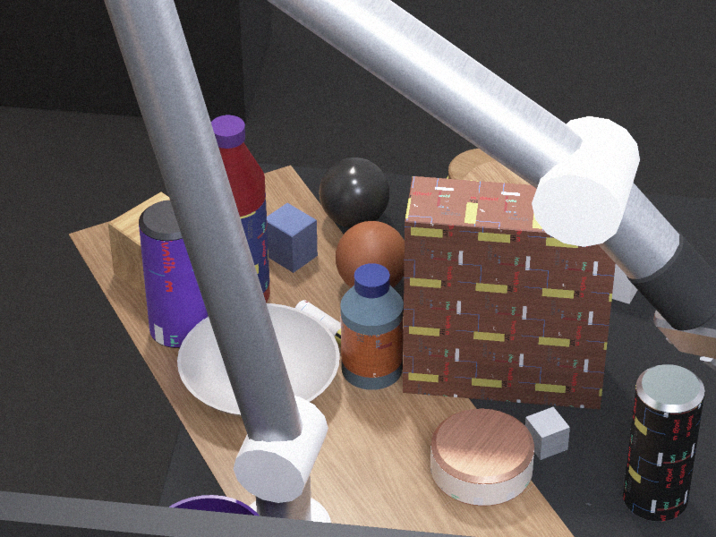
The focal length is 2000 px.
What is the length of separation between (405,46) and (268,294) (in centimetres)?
64.1

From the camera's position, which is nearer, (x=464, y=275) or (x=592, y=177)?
(x=592, y=177)

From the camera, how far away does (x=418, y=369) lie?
171.1 cm

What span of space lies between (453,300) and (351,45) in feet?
1.56

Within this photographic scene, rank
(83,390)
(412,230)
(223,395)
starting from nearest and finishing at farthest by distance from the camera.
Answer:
(412,230) < (223,395) < (83,390)

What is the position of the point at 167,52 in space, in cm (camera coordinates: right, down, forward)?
(-12.2, -13.9, 128.2)

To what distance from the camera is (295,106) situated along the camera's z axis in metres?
3.26

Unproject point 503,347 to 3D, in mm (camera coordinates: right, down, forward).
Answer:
(123, 67, 1682)

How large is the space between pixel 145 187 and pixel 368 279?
147.1 centimetres

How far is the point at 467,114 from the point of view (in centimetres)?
121.9

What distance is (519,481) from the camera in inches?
64.01

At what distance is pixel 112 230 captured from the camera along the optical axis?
5.947 feet

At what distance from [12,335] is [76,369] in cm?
12.2

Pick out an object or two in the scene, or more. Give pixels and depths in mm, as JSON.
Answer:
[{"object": "box", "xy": [499, 299], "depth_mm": 1647}]

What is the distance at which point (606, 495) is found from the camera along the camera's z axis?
1644 mm

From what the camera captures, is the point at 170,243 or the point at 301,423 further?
the point at 170,243

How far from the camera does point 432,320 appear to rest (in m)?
1.67

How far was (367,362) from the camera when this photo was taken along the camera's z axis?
5.628ft
